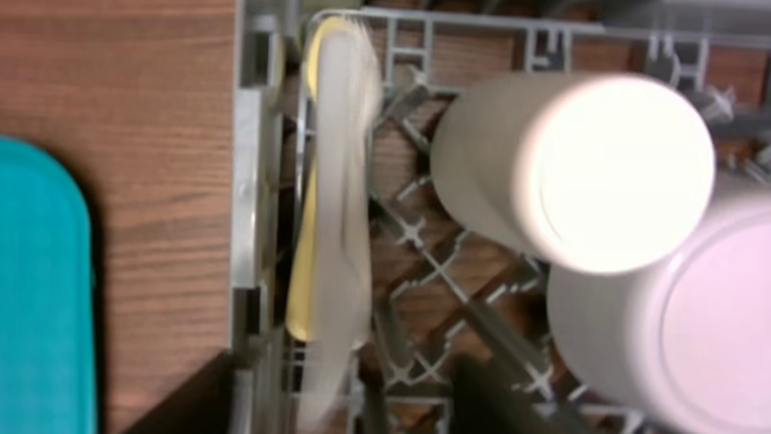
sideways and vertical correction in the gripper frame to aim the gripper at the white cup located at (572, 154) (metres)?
0.063 metres right, then 0.036 metres up
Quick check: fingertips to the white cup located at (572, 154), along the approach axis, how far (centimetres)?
4.5 centimetres
